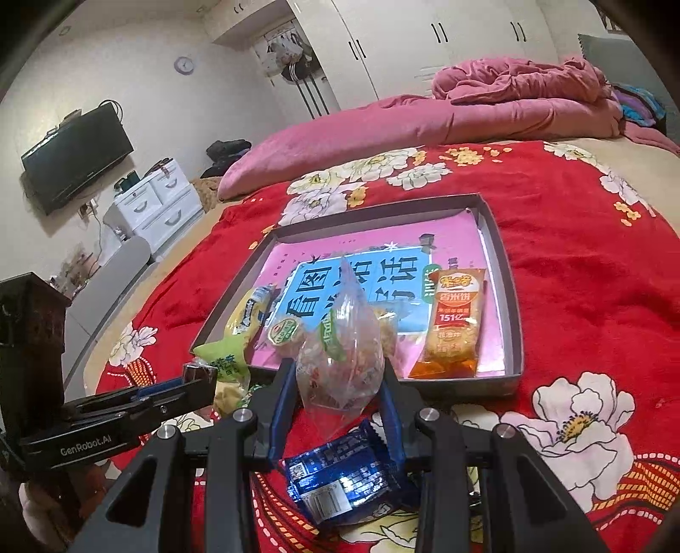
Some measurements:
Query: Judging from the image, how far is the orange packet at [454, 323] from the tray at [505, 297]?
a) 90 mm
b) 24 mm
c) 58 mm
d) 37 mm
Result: c) 58 mm
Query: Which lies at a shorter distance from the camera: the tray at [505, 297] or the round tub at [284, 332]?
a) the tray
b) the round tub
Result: a) the tray
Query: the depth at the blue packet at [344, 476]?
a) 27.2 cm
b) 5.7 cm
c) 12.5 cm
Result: c) 12.5 cm
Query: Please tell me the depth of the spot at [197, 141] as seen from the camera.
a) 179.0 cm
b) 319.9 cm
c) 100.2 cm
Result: a) 179.0 cm
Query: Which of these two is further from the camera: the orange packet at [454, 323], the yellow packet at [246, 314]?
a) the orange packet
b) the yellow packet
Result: b) the yellow packet
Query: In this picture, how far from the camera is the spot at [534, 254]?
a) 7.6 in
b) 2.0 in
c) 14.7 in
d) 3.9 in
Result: a) 7.6 in
